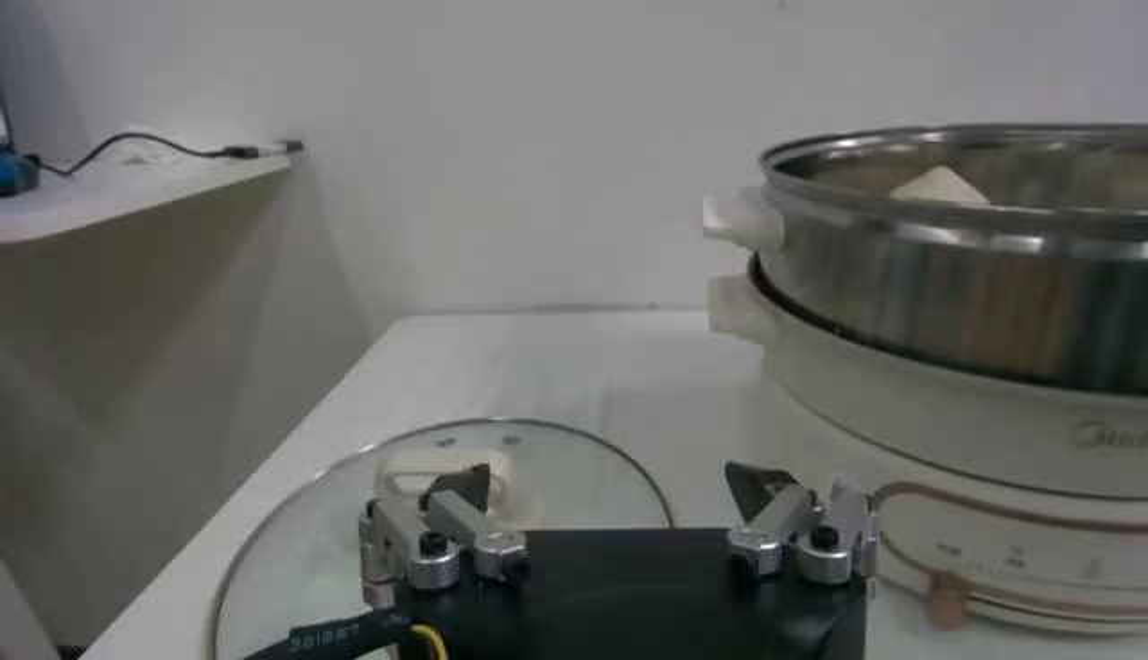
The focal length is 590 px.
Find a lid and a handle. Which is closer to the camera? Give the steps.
Lid: at (567, 485), depth: about 43.0 cm
Handle: at (743, 221), depth: about 33.9 cm
Comparison: 33.9 < 43.0
Closer: handle
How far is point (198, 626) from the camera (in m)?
0.34
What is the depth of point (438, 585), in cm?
15.6
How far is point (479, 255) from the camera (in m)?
0.72
